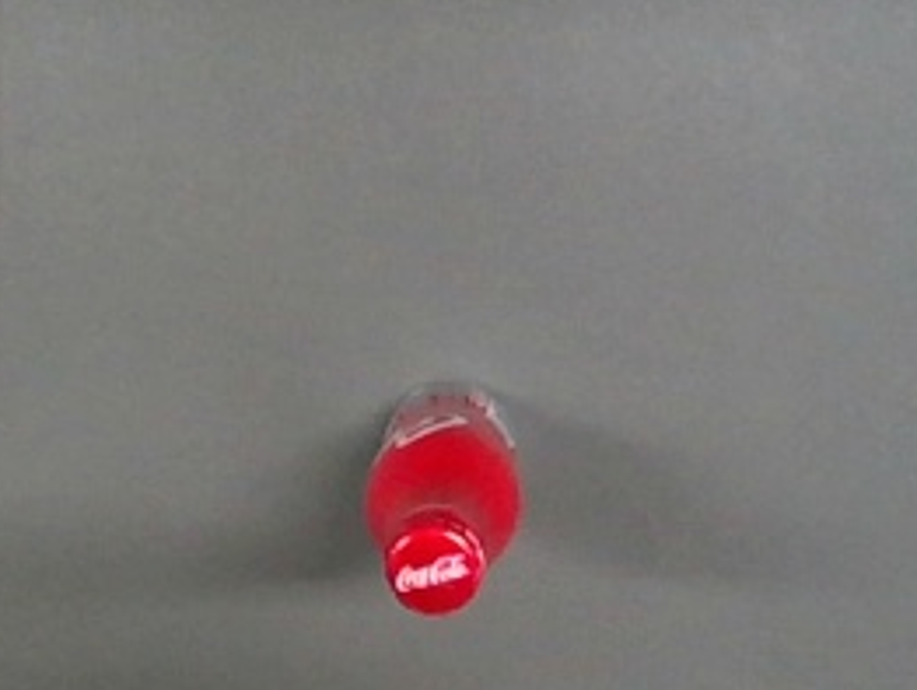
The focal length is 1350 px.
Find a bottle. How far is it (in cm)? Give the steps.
Position in the image: (449, 488)
Endpoints: (365, 500), (519, 500)
Size in the image = 519 - 365 = 154 px
Actual size ~ 5.2 cm
Depth = focal length * actual size / size in the image = 1350 * 5.2 / 154 = 45.6 cm
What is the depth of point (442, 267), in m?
0.546
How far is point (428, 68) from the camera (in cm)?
53.6
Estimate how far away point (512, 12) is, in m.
0.532
